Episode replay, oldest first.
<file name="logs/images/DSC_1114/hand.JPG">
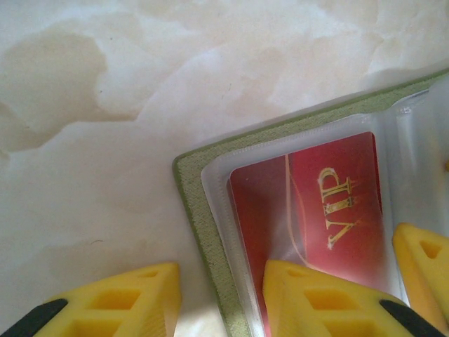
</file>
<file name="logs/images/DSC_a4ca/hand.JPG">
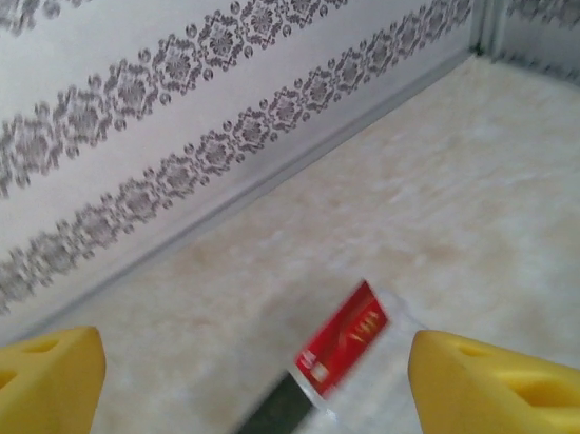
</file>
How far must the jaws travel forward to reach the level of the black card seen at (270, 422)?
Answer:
4.5 inches.
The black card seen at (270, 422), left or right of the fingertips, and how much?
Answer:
Right 0.4 inches.
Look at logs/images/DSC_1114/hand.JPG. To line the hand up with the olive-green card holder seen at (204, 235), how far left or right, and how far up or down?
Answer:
Left 0.2 inches, up 0.5 inches.
